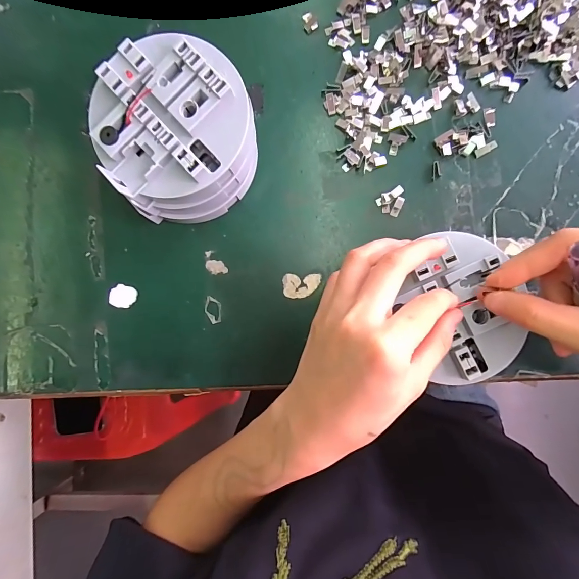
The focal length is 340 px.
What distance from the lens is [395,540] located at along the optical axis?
0.637 ft

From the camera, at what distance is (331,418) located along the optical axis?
0.607 feet

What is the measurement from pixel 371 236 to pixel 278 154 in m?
0.10

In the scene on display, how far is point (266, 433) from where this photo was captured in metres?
0.22

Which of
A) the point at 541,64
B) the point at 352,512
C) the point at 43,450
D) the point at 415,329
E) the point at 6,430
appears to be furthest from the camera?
the point at 43,450

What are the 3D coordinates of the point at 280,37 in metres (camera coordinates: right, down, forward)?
(-0.007, -0.202, 0.272)

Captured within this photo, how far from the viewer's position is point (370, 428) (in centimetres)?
18.8

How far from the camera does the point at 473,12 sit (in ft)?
0.81

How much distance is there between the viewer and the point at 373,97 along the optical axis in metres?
0.26

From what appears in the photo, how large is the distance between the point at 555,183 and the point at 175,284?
0.29 meters

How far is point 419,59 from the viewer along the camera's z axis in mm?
255

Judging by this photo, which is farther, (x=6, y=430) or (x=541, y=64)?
(x=6, y=430)

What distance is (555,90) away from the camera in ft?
0.83

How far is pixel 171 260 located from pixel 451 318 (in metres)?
0.20

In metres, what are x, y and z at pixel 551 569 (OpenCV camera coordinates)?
(0.140, 0.149, 0.181)

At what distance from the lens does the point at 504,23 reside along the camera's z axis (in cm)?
24.7

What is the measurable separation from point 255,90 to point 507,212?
0.693 ft

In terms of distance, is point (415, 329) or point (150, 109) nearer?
point (415, 329)

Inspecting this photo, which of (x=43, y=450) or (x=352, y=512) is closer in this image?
(x=352, y=512)

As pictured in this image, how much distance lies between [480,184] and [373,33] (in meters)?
0.14

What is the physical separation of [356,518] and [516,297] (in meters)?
0.16

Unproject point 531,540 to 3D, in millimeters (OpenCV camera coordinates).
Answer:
(138, 143, 194)

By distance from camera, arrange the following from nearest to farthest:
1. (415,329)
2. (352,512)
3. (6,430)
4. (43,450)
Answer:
(415,329)
(352,512)
(6,430)
(43,450)
